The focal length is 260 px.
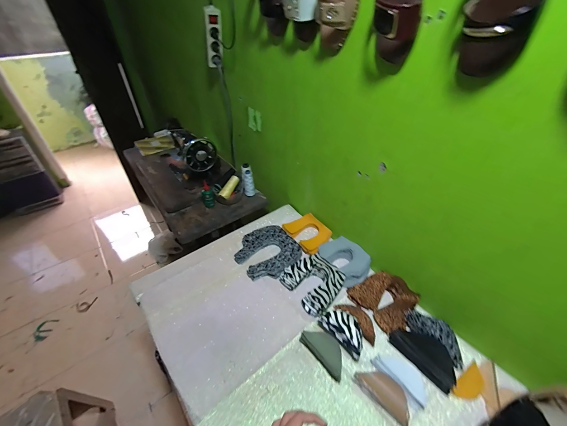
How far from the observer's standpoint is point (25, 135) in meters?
1.900

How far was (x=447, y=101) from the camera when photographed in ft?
1.536

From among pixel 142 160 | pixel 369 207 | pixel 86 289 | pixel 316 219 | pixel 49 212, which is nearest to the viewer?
pixel 369 207

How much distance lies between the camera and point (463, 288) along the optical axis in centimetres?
61.5

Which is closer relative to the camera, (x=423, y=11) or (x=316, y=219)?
(x=423, y=11)

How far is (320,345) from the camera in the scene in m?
0.606

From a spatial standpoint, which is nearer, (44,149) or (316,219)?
(316,219)

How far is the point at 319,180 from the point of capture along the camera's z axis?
858mm

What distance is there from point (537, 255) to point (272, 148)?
828mm

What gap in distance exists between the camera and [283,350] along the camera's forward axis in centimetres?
63.4

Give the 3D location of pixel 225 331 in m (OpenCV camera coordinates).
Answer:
(-0.150, 0.304, 0.664)

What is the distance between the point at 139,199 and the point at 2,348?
1306mm

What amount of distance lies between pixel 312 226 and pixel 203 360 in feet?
1.752

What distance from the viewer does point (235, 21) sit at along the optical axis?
793 mm

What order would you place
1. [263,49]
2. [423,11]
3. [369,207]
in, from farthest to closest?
[263,49] → [369,207] → [423,11]

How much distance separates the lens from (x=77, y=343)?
4.337 feet

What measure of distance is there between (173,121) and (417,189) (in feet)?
3.643

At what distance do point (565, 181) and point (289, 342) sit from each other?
619mm

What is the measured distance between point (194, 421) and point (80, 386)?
3.537ft

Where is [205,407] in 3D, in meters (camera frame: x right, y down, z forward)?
(-0.163, 0.403, 0.539)

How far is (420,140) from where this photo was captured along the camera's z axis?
1.793 ft

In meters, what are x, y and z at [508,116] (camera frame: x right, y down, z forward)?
(0.363, -0.155, 0.418)
